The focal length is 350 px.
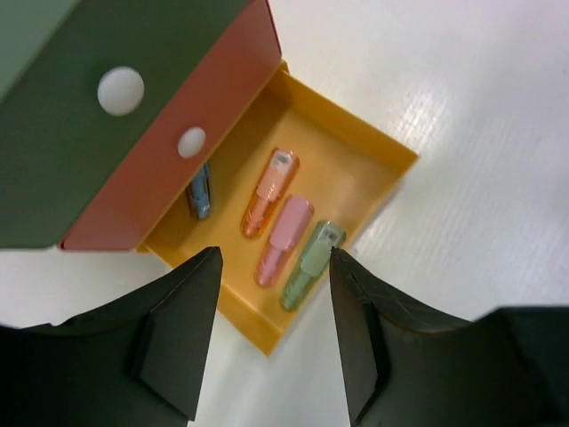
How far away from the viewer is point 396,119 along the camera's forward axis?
1.037 feet

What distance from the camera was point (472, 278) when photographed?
28.8 cm

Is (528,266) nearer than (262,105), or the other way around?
(528,266)

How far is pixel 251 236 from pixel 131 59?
7.61 inches

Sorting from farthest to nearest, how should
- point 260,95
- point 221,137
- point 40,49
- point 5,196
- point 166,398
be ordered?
point 260,95 → point 221,137 → point 5,196 → point 40,49 → point 166,398

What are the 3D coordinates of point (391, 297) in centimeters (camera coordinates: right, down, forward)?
(2.7, 2.2, 9.0)

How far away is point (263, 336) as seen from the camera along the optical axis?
0.901ft

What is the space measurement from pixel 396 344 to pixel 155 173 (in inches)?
7.68

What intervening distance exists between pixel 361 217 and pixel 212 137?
0.14 m

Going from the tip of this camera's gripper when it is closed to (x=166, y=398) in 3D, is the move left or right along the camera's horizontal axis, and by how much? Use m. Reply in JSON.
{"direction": "left", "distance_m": 0.024}

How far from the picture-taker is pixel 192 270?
4.53 inches

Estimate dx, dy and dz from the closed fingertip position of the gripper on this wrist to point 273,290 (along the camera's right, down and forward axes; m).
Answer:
(-0.006, 0.050, 0.163)

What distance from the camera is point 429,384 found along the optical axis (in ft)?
0.18

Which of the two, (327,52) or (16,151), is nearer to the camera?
(16,151)

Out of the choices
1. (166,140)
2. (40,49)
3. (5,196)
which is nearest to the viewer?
(40,49)

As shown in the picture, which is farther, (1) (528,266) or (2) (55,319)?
(2) (55,319)

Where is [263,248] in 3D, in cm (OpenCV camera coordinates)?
(-2.2, 3.2, 31.9)

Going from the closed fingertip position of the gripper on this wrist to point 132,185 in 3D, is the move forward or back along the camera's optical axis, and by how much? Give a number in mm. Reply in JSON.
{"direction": "forward", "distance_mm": 60}

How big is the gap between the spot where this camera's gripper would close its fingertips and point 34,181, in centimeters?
11.0

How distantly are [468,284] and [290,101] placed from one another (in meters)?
0.22

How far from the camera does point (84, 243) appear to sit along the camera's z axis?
206mm

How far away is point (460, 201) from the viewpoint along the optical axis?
0.30m

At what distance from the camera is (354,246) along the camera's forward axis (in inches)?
12.13

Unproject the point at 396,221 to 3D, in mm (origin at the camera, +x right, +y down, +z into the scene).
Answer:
(95, 7, 305)

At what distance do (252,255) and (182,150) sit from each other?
130mm

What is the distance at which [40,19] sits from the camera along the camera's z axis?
0.12 m

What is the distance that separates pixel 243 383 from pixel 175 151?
0.698ft
